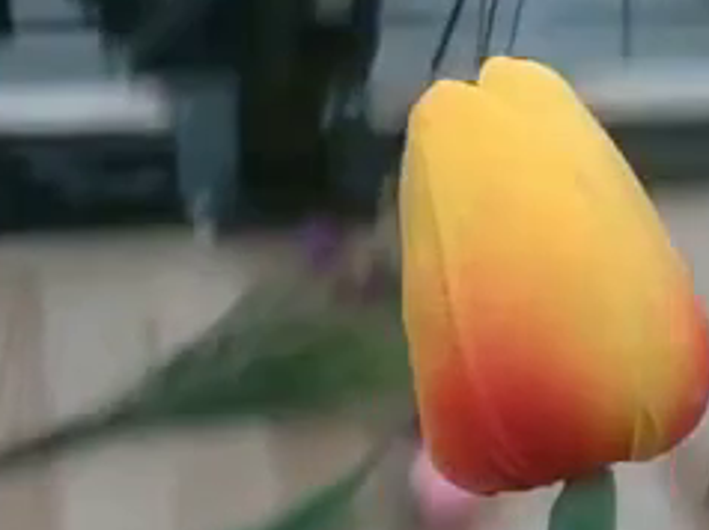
Operator: The orange tulip at pixel (561, 355): how wide, in mm?
Robot: Around 28 millimeters.
Operator: How far from the camera would you say the leaf at pixel (582, 525) is, in mm?
Robot: Around 102 millimeters.
